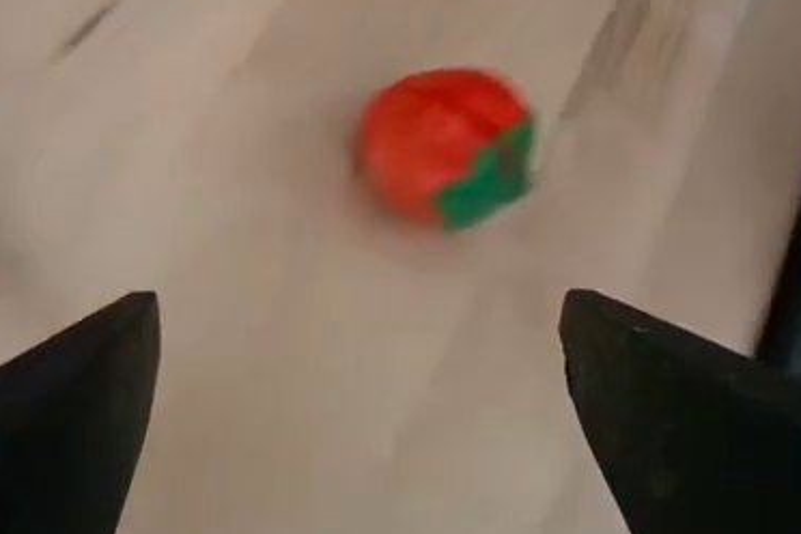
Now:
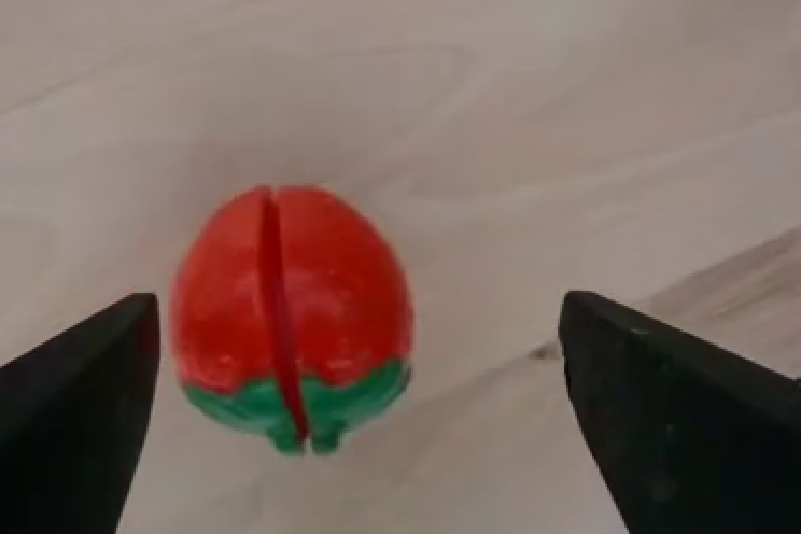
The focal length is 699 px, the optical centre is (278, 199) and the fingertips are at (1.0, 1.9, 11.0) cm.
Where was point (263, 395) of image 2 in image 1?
[484, 159]
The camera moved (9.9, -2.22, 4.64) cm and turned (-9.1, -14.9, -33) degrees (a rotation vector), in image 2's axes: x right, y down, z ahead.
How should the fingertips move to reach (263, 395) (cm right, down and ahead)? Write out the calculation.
Same point in image 1: (484, 159)
Lens distortion: small
Corrected for the turn = (484, 159) rotated by (9.1, 14.9, 33) degrees = (716, 231)
Parallax in x = 716 - 263 = 453 px
Pixels from centre = 716 - 278 = 438 px
Depth = (focal length * move right - pixels from centre * move ahead) / parallax = (699 * 9.9 - 438 * 4.64) / 453 = (6920.1 - 2032.32) / 453 = 4887.78 / 453 = 10.8 cm
Right of the camera = (x - centre x) * depth / focal length = (263 - 278) * 10.8 / 699 = -0.2 cm
Down from the camera = (y - centre y) * depth / focal length = (395 - 199) * 10.8 / 699 = 3.0 cm
Offset = (right, down, depth) - fingertips = (-0.2, 3.0, 10.8) - (1.0, 1.9, 11.0) = (-1.2, 1.1, -0.2) cm
Between the fingers? maybe
